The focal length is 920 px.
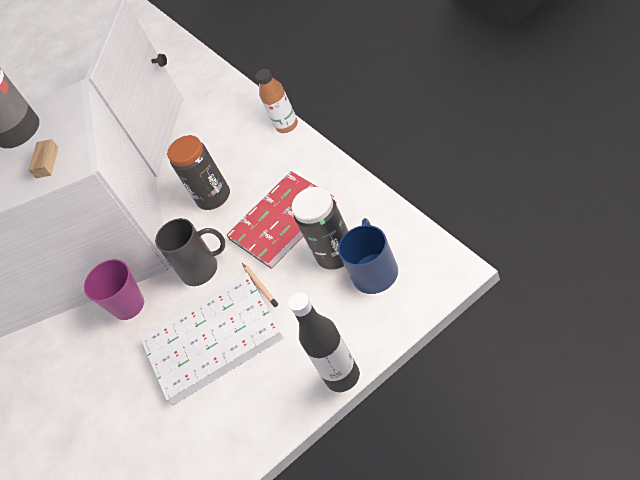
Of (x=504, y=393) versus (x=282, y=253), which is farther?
(x=504, y=393)

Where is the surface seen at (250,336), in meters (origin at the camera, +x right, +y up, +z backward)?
(-0.119, -0.165, -1.568)

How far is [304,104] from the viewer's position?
130.29 inches

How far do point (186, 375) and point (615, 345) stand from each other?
131.5 centimetres

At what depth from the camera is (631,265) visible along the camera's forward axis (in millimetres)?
2532

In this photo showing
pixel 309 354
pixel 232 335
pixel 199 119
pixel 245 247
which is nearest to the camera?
pixel 309 354

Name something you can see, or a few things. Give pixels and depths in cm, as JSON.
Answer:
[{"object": "mug", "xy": [191, 256], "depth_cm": 164.0}, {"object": "book", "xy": [271, 223], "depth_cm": 171.2}]

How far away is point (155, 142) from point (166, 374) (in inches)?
21.62

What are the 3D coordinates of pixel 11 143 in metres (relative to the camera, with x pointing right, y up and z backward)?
(-0.547, 0.171, -1.622)

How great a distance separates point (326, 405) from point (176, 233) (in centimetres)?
44.6

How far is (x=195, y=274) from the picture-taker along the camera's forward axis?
65.92 inches

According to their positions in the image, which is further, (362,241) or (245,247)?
(245,247)

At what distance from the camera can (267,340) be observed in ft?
5.116

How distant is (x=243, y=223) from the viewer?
1.733m

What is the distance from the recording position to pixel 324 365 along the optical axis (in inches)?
55.47

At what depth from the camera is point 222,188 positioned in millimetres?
1780

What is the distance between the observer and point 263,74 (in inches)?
69.88

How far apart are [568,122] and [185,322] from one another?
1.711 meters
